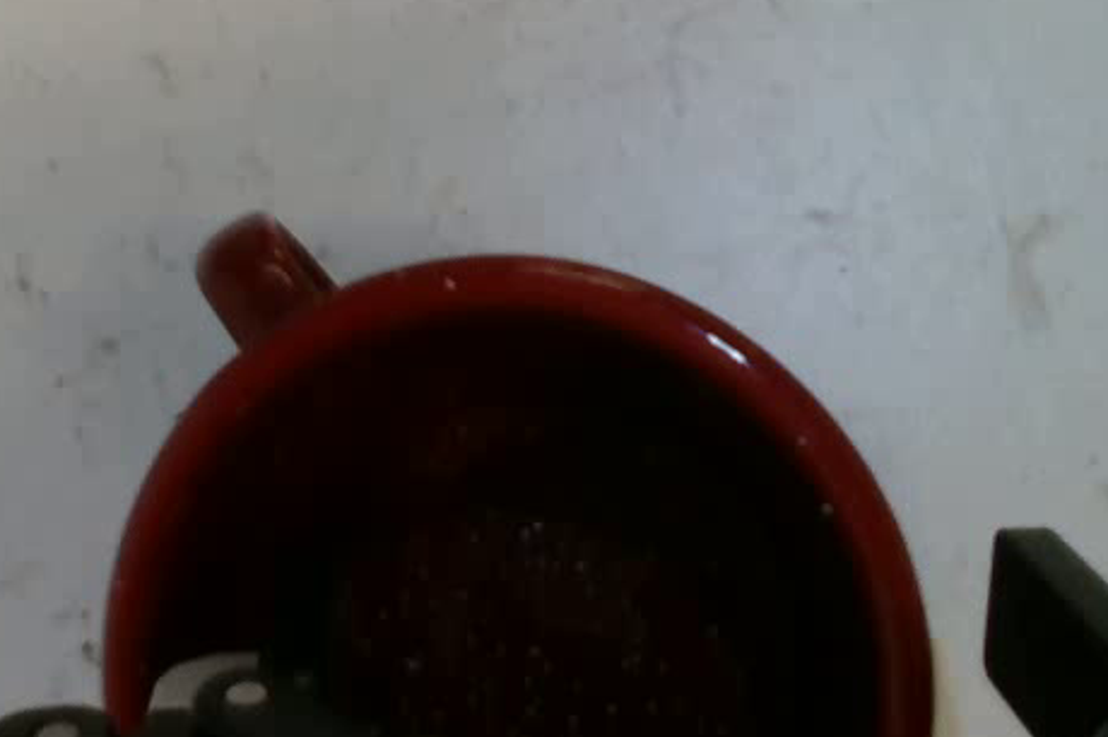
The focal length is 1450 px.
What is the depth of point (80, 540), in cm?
28.3
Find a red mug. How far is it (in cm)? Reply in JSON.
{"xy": [617, 559], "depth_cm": 25.5}
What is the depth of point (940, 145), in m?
0.26
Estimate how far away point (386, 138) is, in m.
0.28
